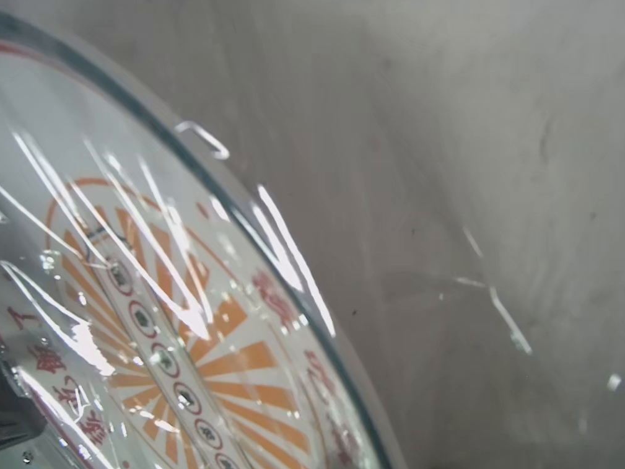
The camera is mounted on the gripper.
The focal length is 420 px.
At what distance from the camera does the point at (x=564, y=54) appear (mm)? That's 53 millimetres.
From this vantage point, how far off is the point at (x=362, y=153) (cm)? It's roughly 7.1 centimetres from the lens.
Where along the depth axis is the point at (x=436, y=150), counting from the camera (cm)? Roughly 6.5 centimetres from the viewpoint.
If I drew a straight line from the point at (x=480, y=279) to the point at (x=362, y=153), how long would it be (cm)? The distance is about 2.7 centimetres.
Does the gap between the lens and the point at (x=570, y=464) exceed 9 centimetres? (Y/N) N
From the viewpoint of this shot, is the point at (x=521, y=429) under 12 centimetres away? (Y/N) Y
